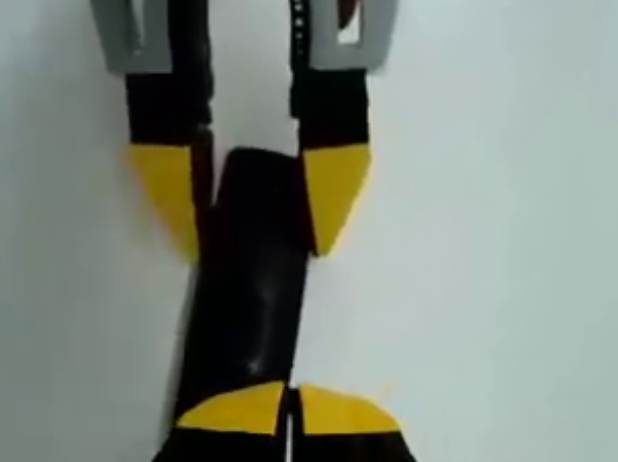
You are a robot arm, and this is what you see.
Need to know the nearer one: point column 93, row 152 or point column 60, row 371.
point column 60, row 371
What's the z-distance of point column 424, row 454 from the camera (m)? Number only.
0.150
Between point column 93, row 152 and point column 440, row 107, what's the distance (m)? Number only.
0.164
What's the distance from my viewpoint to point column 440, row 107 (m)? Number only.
0.197
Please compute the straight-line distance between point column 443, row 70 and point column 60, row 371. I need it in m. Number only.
0.225
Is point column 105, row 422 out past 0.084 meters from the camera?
yes
